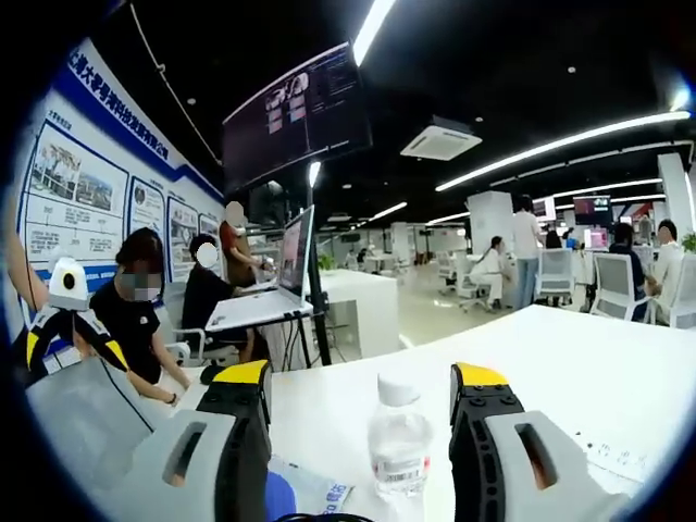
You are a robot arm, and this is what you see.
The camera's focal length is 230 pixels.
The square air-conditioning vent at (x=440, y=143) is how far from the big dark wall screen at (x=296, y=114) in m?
2.92m
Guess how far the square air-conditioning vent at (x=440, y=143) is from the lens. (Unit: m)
2.77m
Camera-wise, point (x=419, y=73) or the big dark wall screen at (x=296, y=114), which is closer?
the big dark wall screen at (x=296, y=114)
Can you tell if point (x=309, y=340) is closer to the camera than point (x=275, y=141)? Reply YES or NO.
NO
